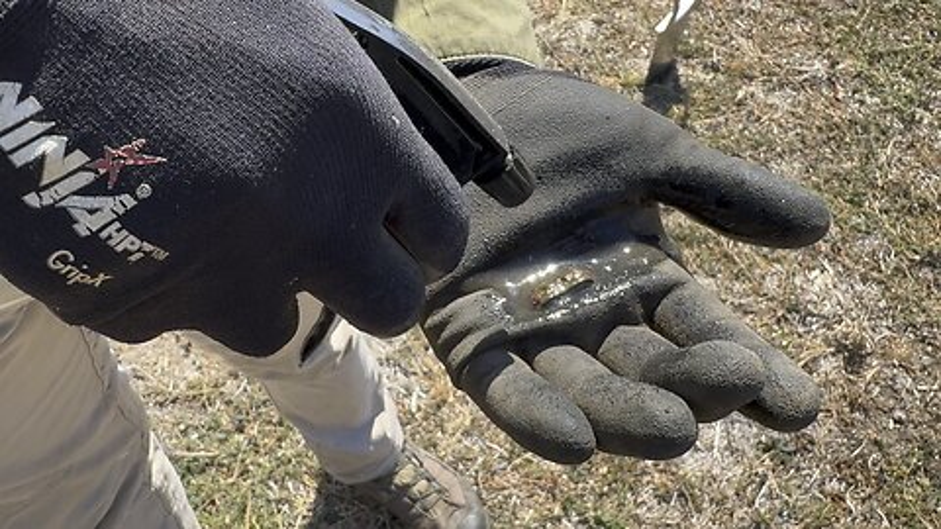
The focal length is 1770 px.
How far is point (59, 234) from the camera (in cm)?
56.3
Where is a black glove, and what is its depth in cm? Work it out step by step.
Position in the image: (612, 283)
Edge pixels: (538, 71), (671, 455)
Size in pixels = √((671 − 538)² + (455 − 71)²) = 406 px
True size ≈ 17.0 cm
Distance from the camera = focal length × true size / size in pixels = 1770 × 17.0 / 406 = 74.1 cm
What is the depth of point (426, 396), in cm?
111.2
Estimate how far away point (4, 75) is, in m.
0.543
